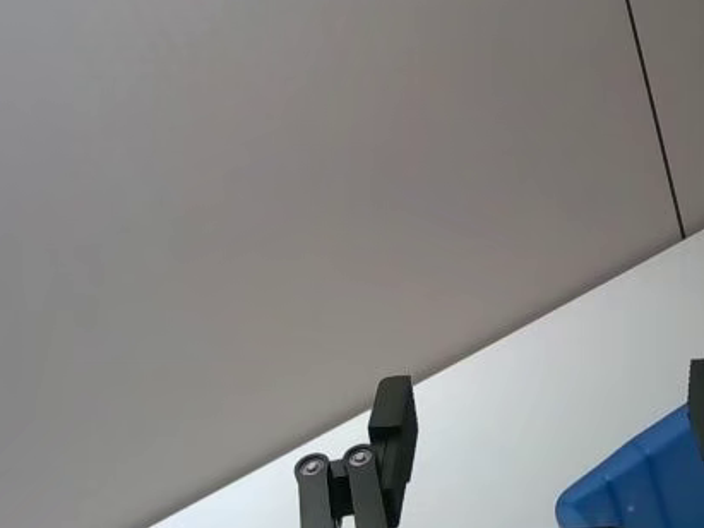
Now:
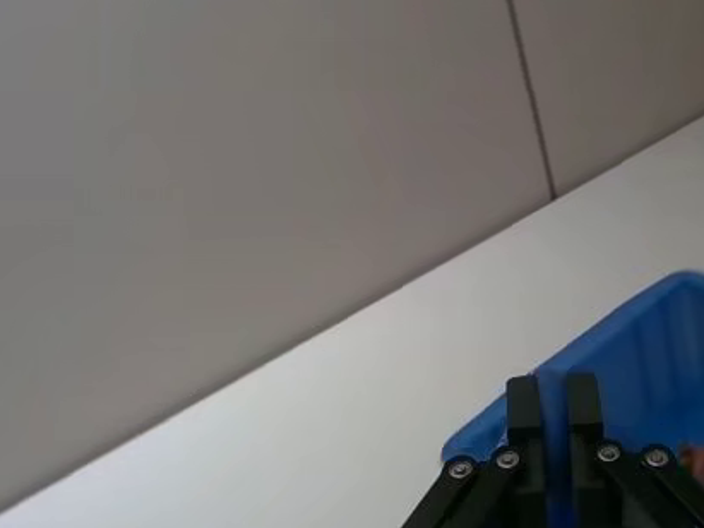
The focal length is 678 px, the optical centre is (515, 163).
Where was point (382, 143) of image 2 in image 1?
[510, 184]
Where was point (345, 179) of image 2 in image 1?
[474, 218]
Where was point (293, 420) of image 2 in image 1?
[422, 452]
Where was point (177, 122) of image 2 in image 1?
[323, 167]
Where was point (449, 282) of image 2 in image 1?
[574, 321]
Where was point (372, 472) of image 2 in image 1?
[493, 511]
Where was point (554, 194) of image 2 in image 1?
[683, 232]
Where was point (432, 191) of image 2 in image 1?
[558, 230]
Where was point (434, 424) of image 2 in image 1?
[554, 468]
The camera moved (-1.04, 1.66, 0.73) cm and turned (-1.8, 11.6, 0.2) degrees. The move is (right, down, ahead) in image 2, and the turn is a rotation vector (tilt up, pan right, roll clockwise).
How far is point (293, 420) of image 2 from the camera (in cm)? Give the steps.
Same point in image 1: (422, 452)
Lens distortion: small
Corrected for the turn = (422, 452) rotated by (1.8, -11.6, -0.2) degrees = (279, 441)
Disparity in y = 441 - 420 = 21 px
Pixels from centre = 441 - 163 = 278 px
Depth = (focal length * move down - pixels from centre * move ahead) / disparity = (678 * 1.66 - 278 * 0.73) / 21 = (1125.48 - 202.94) / 21 = 922.54 / 21 = 43.9 cm
